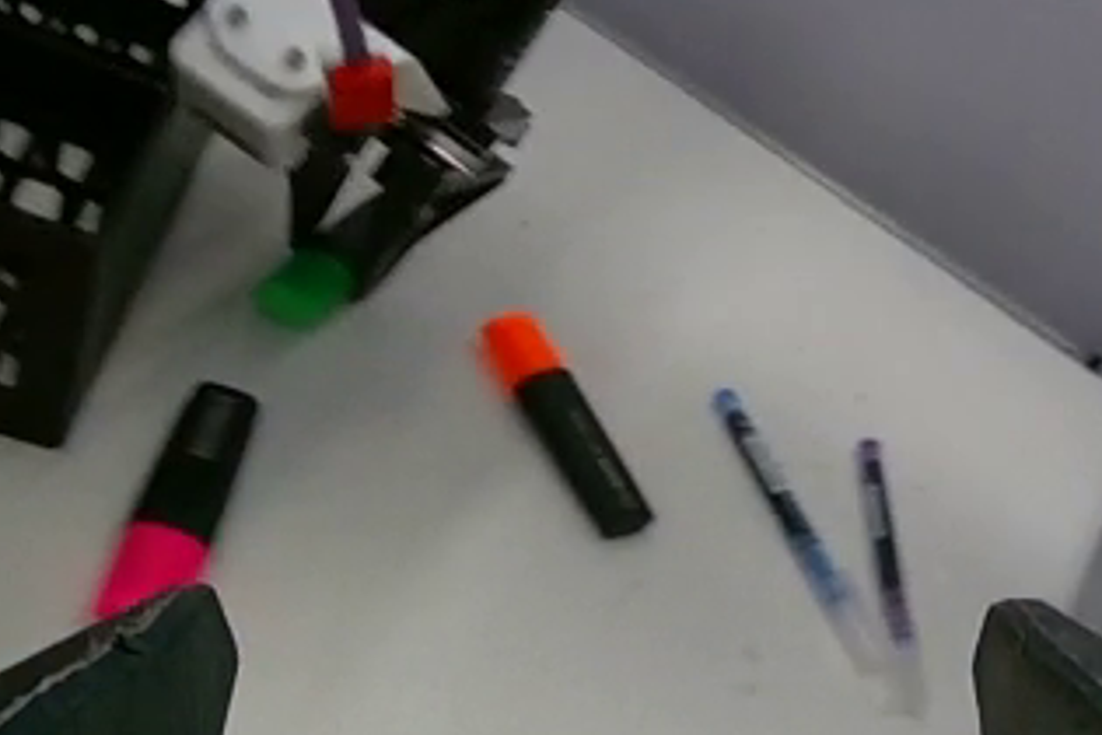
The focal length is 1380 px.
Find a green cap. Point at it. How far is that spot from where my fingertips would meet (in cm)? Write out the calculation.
Where the fingertips would meet: at (596, 626), depth ≈ 14.9 cm
Green cap: at (309, 292), depth ≈ 52.0 cm
Ahead = object depth − fingertip depth = 52.0 − 14.9 = 37.1 cm
Right of the fingertips ≈ -12.2 cm
Down from the fingertips ≈ -8.5 cm
Distance = √(ahead² + right² + down²) = √(37.1² + (-12.2)² + (-8.5)²) = 40.0 cm
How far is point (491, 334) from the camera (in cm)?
55.0
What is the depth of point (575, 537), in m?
0.511
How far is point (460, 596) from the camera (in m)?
0.470
